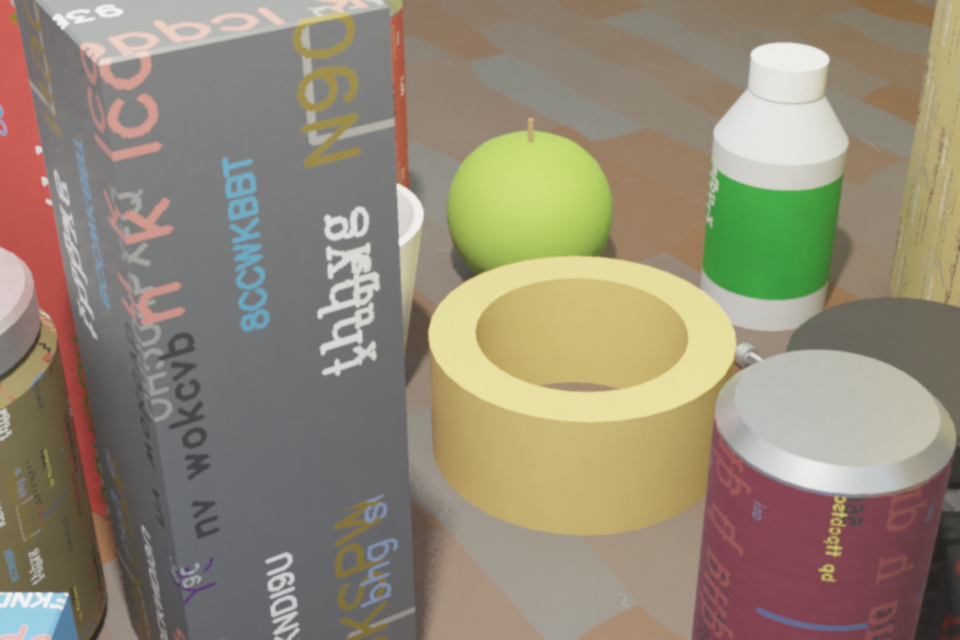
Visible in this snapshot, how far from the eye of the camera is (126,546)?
0.410 meters

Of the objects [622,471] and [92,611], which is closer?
[92,611]

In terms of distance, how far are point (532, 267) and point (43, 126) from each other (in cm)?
23.4

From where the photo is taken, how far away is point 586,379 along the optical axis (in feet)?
1.825

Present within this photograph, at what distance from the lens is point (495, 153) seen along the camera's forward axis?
23.17 inches

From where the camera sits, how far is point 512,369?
1.785 ft

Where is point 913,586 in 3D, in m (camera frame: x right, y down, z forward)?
(0.098, 0.060, 0.316)

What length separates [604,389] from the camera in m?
0.553

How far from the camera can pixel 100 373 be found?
37.0 centimetres

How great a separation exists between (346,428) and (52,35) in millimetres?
120

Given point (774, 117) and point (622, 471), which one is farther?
point (774, 117)

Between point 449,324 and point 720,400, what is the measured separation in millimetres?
196

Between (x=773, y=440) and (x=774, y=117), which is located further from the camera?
(x=774, y=117)

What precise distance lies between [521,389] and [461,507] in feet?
0.172

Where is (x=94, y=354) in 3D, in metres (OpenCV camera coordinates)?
(-0.102, 0.009, 0.370)

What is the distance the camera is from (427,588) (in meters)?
0.457

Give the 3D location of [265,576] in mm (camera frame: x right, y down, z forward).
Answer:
(-56, 67, 368)

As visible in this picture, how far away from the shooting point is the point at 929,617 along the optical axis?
1.220 feet

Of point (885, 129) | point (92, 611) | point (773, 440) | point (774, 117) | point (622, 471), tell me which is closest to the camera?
point (773, 440)

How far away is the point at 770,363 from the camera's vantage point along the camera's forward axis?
32.8 cm

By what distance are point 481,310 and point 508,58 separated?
374mm

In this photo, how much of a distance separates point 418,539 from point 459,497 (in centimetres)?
2.6

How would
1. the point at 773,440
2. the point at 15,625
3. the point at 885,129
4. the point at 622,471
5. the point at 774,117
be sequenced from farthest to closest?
the point at 885,129
the point at 774,117
the point at 622,471
the point at 15,625
the point at 773,440
